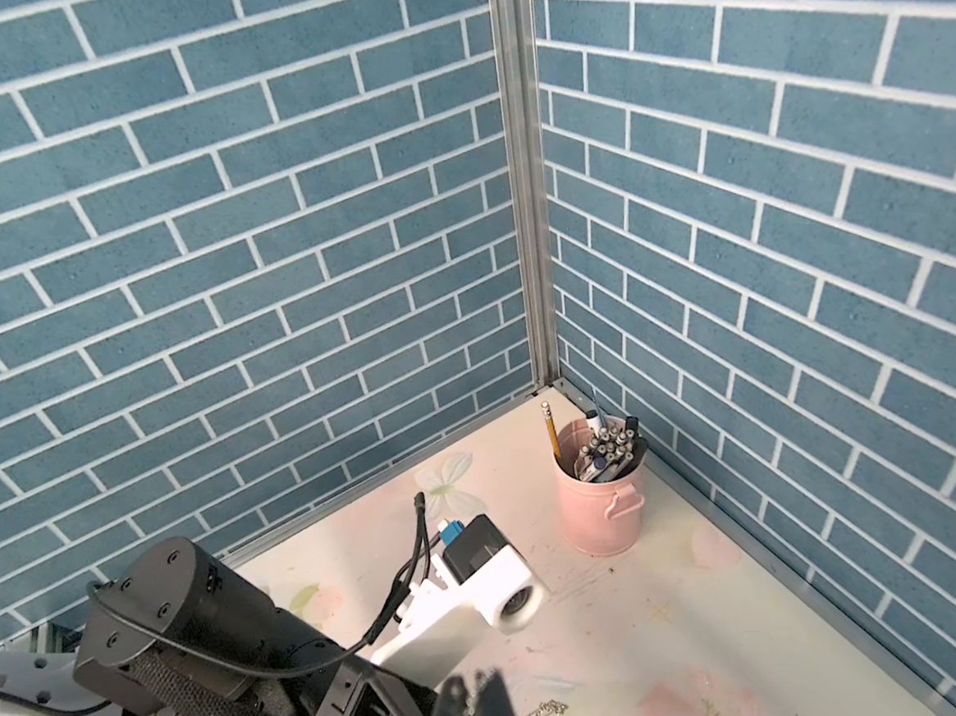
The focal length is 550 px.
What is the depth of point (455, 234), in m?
0.70
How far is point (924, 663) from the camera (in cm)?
48.5
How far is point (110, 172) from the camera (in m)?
0.49
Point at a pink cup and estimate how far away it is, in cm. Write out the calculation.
Pixel: (602, 510)
Edges: (557, 490), (638, 483)
Apparent size = sqrt((638 - 557)^2 + (490 - 483)^2) = 81 px
Actual size: about 8.0 cm
Depth = focal length * actual size / apparent size = 550 * 8.0 / 81 = 54.3 cm
